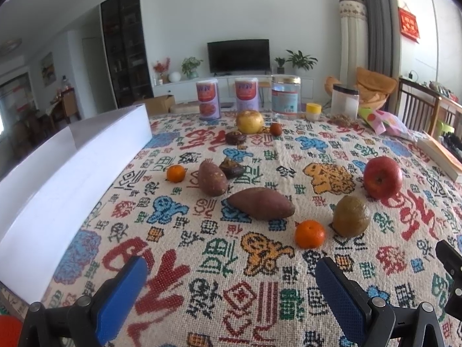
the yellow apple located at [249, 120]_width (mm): 65
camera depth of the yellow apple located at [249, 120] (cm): 43
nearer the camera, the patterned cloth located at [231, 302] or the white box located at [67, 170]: patterned cloth
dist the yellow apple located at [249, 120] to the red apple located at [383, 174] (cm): 30
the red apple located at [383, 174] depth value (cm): 23
